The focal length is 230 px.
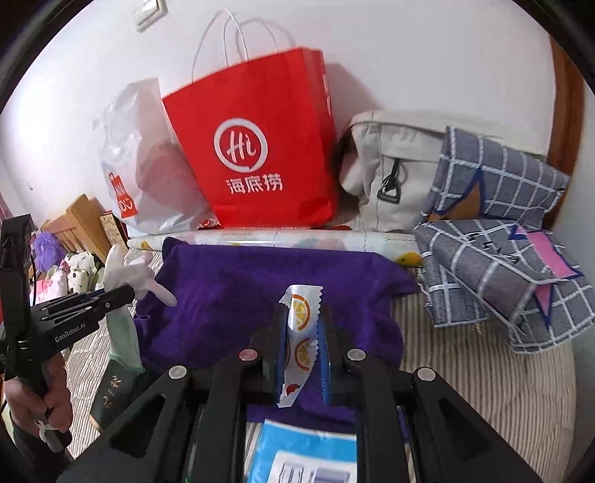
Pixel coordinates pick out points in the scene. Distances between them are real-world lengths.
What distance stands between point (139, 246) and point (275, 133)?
39.2 centimetres

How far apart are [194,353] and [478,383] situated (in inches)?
13.43

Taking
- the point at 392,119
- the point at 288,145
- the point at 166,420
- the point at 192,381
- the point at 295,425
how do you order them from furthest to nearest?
1. the point at 288,145
2. the point at 392,119
3. the point at 295,425
4. the point at 192,381
5. the point at 166,420

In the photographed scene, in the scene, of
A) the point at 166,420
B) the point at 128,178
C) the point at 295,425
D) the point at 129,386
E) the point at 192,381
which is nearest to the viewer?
the point at 166,420

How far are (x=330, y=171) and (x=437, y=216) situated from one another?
16.3 centimetres

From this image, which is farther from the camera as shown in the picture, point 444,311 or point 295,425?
point 444,311

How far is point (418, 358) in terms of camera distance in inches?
8.15

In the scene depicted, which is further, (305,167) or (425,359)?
(305,167)

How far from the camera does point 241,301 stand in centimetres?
29.6

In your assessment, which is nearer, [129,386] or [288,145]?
[129,386]

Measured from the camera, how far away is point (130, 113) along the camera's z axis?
0.823ft

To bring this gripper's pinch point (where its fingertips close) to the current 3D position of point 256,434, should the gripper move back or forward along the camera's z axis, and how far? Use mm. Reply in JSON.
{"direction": "forward", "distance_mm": 50}

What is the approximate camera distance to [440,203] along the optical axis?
0.790 feet

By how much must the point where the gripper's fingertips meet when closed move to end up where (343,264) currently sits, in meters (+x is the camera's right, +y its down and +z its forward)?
(0.050, -0.021, 0.151)

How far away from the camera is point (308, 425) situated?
0.491 feet

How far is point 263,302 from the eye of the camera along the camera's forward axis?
0.29 metres

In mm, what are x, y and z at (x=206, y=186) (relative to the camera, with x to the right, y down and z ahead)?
(-167, -115, 363)

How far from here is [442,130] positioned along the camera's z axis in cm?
21.0

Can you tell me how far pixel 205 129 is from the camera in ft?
0.91

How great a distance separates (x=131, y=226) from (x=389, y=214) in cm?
53.7

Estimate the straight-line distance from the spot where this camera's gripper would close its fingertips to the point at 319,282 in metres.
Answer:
0.16

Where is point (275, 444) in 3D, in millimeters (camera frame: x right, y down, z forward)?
(-21, 147, 128)

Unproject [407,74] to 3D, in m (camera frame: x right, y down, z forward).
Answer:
(0.168, -0.285, 0.255)

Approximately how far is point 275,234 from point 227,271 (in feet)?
0.30

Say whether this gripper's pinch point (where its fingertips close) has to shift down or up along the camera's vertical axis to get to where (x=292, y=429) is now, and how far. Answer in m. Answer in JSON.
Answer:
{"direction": "down", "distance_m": 0.099}

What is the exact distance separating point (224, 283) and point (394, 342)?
0.804ft

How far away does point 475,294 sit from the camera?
0.500 ft
